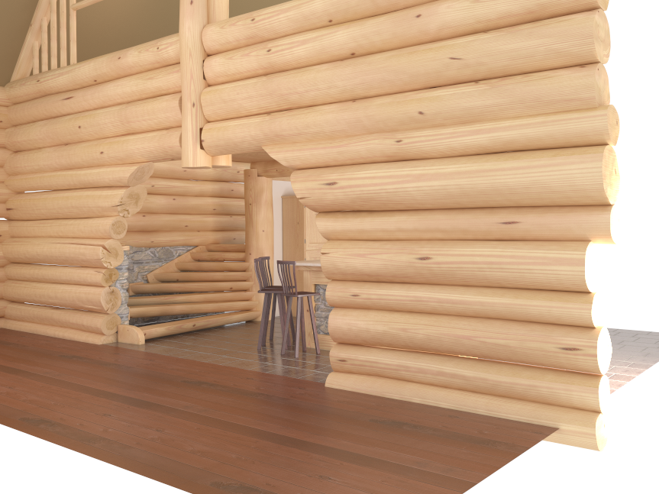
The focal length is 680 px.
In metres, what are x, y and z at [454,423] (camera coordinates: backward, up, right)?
(-6.15, -1.59, 1.13)

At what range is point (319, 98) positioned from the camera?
774 cm

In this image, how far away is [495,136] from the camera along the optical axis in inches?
251

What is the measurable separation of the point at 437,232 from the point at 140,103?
16.9 ft

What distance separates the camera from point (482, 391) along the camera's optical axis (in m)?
6.55

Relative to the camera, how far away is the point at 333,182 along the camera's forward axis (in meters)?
7.48

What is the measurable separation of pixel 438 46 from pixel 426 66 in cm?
22

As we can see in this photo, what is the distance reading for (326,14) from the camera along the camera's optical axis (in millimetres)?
7643

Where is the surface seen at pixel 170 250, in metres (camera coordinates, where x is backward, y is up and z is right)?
(-13.06, -0.07, -3.08)

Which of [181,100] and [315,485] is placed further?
[181,100]

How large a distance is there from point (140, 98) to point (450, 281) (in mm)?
5707

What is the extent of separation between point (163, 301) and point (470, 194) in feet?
23.3

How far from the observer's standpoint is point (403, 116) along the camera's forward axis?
6.97 metres

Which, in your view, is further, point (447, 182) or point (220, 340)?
point (220, 340)

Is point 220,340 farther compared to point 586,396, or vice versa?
point 220,340

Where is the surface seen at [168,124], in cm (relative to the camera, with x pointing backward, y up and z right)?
(-943, 173, -226)

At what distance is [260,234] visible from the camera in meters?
12.9

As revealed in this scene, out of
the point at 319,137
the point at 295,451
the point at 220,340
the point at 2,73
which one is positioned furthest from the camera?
the point at 2,73

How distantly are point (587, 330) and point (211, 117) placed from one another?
5.39 meters

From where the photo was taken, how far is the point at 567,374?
20.0 feet

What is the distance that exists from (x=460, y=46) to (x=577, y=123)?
1.39 metres

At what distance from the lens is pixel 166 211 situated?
1289cm

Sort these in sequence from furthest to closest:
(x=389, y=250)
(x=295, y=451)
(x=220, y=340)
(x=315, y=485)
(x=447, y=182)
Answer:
(x=220, y=340), (x=389, y=250), (x=447, y=182), (x=295, y=451), (x=315, y=485)
